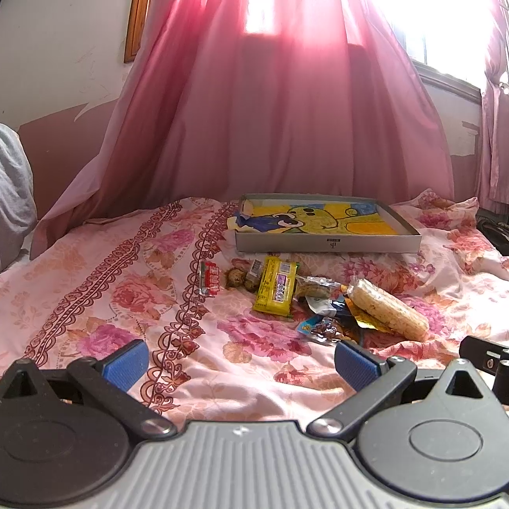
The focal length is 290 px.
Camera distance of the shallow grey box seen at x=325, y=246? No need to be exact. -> About 49 cm.
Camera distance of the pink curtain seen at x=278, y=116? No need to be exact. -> About 77 cm.
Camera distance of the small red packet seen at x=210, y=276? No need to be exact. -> About 48 cm.
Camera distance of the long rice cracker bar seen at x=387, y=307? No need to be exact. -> About 36 cm.
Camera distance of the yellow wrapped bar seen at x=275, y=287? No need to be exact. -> About 44 cm.
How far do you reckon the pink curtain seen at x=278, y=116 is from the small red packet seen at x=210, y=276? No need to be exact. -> Just about 58 cm.
